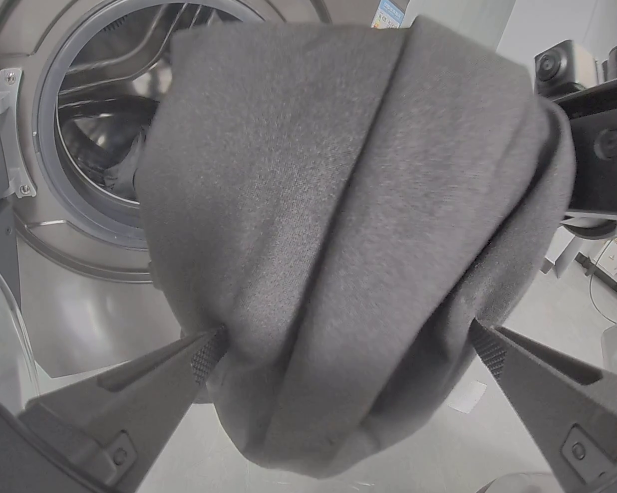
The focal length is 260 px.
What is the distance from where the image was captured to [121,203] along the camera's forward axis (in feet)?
1.090

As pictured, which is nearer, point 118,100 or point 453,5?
point 118,100

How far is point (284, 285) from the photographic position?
0.278ft

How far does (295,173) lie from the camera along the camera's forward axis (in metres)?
0.076

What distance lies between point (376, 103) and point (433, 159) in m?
0.023

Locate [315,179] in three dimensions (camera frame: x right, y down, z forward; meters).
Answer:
(0.002, -0.020, 0.075)

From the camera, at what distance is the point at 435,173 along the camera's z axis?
0.063 metres

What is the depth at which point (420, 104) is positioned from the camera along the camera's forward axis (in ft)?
0.195

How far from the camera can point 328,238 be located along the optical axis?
78mm

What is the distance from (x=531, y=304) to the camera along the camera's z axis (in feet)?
3.355

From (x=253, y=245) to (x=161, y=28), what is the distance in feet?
1.729

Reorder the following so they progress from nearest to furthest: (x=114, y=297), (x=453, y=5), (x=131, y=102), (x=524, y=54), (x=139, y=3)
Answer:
(x=139, y=3) < (x=114, y=297) < (x=131, y=102) < (x=453, y=5) < (x=524, y=54)

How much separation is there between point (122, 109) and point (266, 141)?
53.3 centimetres

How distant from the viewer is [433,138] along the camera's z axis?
61mm

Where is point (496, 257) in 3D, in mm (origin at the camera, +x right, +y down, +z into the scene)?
(62, 6, 73)

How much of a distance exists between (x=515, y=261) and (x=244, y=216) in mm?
93

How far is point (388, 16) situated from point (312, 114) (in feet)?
1.243

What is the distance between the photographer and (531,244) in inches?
2.68

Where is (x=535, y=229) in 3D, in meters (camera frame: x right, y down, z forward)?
(0.074, -0.003, 0.066)

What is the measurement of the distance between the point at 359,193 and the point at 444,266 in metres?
0.034

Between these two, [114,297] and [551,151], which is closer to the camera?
[551,151]

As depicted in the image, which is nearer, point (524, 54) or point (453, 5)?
point (453, 5)

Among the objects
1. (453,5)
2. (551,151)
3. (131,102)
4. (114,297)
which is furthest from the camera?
(453,5)
